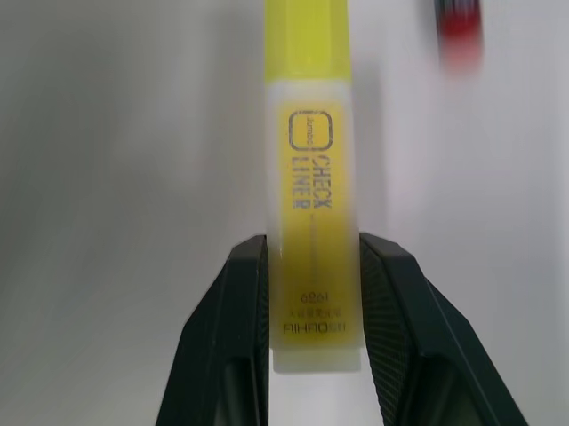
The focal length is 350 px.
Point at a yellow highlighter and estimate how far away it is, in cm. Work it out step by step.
Pixel: (315, 295)
Endpoints: (268, 186), (353, 184)
Size in the image = sqrt((353 - 268)^2 + (186 - 184)^2) = 85 px
Real size ≈ 2.2 cm
Depth = focal length * real size / size in the image = 350 * 2.2 / 85 = 9.1 cm
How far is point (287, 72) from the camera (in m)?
0.09
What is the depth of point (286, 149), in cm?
8.8
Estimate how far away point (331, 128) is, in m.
0.09
